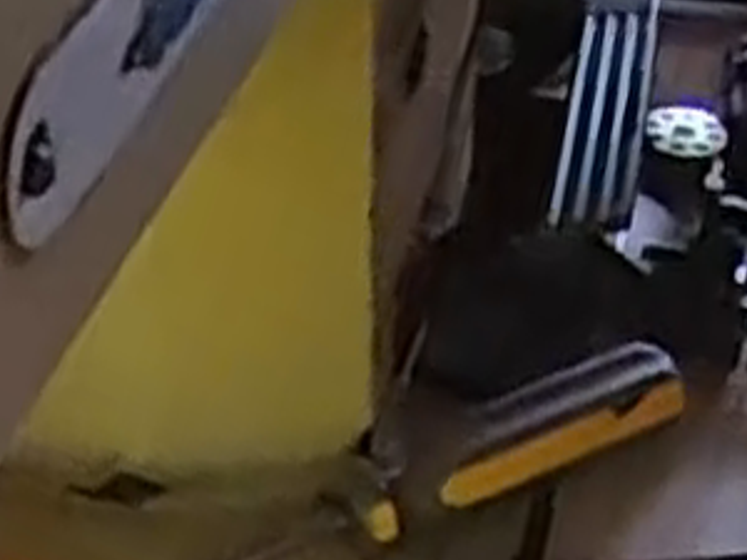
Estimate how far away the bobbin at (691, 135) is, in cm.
53.6
